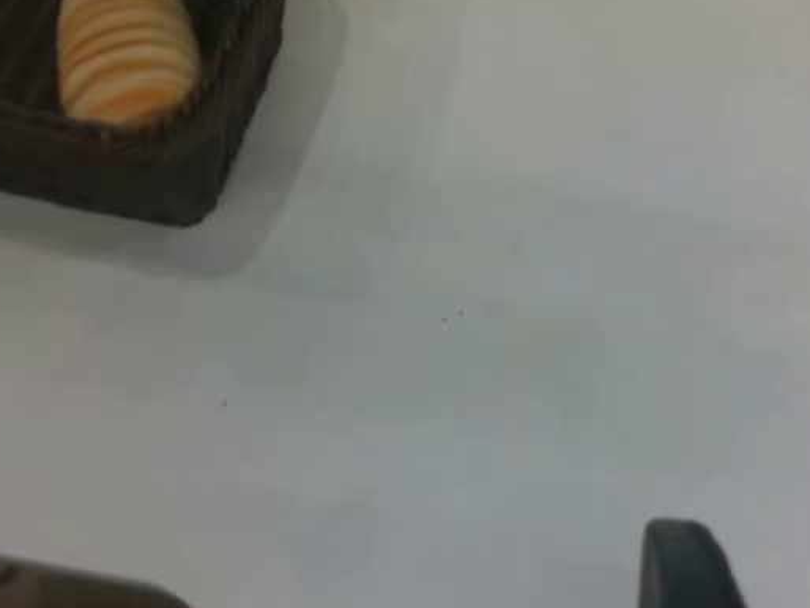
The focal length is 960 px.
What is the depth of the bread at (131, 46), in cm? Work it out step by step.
Real span ~ 6.5 cm
Edges: (57, 46), (197, 46)
Span in the image = 197 - 57 = 140 px
Distance from the camera = focal length * real span / span in the image = 960 * 6.5 / 140 = 44.6 cm
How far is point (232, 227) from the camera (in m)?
0.491
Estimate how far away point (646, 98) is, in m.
0.531
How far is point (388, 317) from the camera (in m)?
0.472
